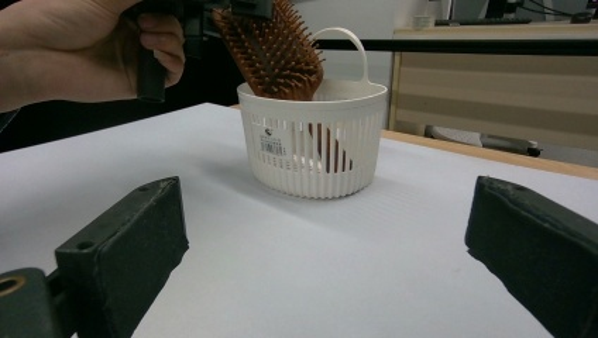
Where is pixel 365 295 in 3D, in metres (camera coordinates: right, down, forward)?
(0.044, 0.083, 0.201)

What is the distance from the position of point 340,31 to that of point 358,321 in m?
0.278

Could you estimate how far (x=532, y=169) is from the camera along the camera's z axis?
0.353m

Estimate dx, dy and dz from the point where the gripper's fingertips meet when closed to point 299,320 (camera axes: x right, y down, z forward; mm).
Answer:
(-8, 86, 73)

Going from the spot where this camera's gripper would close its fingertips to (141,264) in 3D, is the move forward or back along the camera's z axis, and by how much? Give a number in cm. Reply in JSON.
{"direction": "back", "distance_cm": 4.4}

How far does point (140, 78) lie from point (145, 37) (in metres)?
0.037

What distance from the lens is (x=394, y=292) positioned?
202 millimetres

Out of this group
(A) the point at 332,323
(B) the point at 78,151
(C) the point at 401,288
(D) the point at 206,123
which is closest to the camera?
(A) the point at 332,323

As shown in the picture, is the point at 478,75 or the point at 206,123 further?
the point at 478,75

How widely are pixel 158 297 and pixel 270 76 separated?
230mm

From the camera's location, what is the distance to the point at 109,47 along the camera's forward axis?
273 millimetres

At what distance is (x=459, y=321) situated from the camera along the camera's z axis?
18.0 centimetres

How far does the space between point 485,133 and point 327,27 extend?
34.77 inches

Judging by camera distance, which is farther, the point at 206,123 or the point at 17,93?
the point at 206,123

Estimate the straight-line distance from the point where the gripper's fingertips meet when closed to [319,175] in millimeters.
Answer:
183

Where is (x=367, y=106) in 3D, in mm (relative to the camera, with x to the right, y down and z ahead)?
(62, -56, 276)

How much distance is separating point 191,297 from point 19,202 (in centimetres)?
26.4

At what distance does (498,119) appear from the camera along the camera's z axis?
1258 millimetres

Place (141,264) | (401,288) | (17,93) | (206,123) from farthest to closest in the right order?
(206,123) > (17,93) > (401,288) > (141,264)

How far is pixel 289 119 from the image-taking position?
0.889ft

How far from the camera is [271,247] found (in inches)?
9.74

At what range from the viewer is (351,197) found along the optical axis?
1.026 ft

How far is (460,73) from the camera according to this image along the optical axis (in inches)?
50.05

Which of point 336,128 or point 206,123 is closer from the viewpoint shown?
point 336,128

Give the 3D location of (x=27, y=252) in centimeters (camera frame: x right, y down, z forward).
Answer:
(-22.2, 6.9, 25.0)

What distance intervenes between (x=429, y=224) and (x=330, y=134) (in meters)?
0.117

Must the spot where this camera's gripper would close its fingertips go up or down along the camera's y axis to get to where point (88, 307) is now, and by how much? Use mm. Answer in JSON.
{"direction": "down", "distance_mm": 20}
